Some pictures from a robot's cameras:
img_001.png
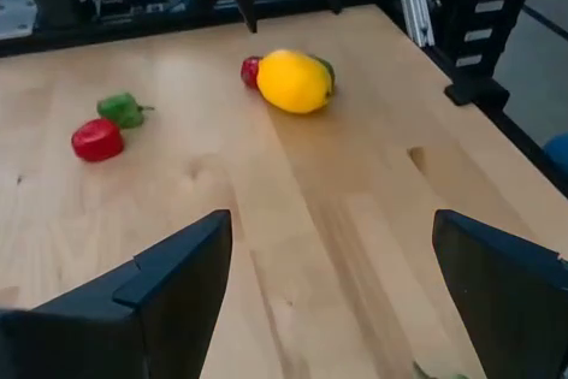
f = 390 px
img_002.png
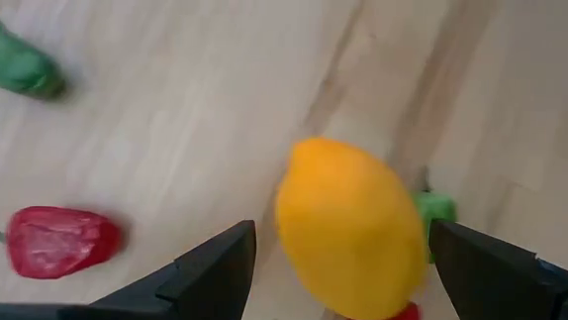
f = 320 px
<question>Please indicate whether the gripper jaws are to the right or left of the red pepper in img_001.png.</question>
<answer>Right</answer>
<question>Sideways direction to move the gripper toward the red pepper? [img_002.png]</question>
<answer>Left</answer>
